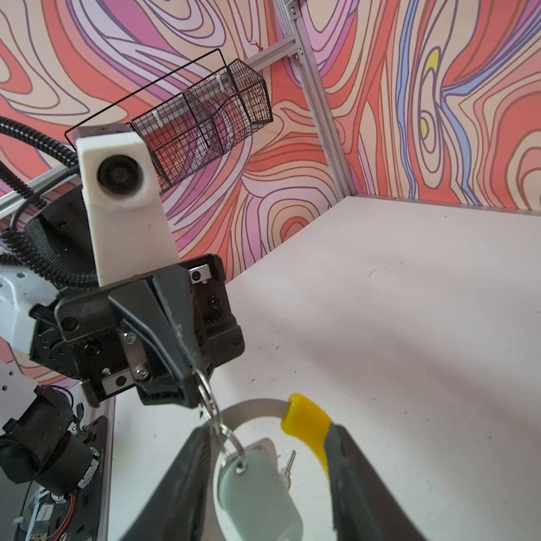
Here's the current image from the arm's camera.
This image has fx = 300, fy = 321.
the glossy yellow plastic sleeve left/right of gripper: right
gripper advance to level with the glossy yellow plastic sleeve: 1.1 centimetres
